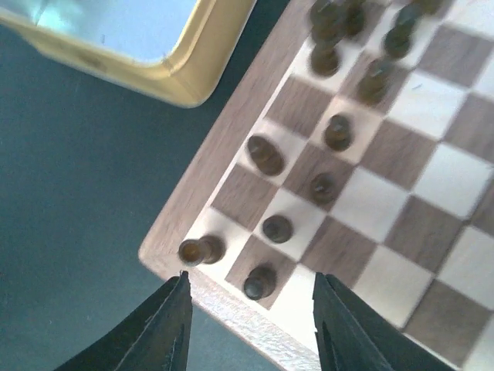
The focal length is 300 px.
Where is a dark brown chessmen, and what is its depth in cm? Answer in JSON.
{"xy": [265, 154], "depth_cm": 13.8}
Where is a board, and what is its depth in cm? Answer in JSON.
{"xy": [404, 235], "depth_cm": 15.2}
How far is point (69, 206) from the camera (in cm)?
22.9
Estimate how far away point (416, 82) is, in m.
0.162
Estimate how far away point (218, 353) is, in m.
0.187
